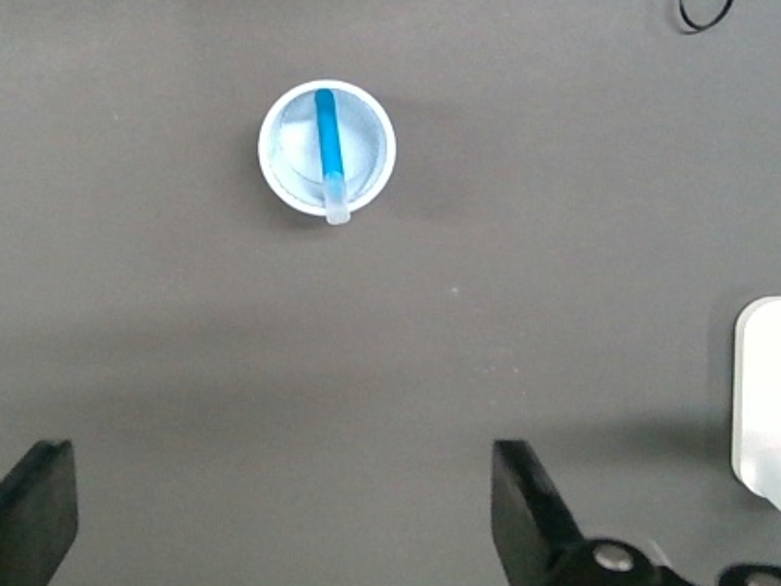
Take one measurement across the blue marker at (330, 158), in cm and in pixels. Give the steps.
True size ≈ 10.1 cm
Edge pixels: (322, 89), (338, 224)
Apparent size = √((338 - 322)² + (224 - 89)²) = 136 px
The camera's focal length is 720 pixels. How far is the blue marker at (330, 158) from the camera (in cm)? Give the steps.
Distance = focal length × true size / apparent size = 720 × 10.1 / 136 = 53.5 cm
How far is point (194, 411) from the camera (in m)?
0.618
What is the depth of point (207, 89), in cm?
57.2
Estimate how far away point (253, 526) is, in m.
0.632
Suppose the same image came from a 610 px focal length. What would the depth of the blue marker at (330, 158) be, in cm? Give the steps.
Distance = focal length × true size / apparent size = 610 × 10.1 / 136 = 45.3 cm
